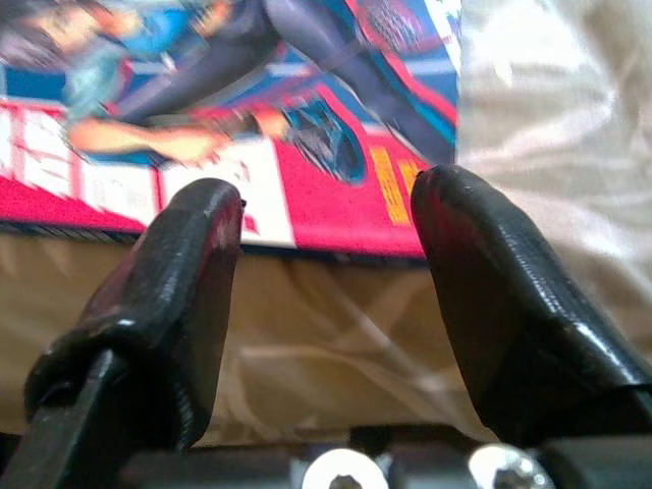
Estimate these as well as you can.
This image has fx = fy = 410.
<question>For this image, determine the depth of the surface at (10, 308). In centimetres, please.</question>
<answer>15.5</answer>
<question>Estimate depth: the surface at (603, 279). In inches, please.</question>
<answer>5.2</answer>
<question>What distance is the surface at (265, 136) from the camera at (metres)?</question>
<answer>0.145</answer>
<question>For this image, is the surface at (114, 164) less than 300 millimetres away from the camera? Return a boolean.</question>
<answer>True</answer>
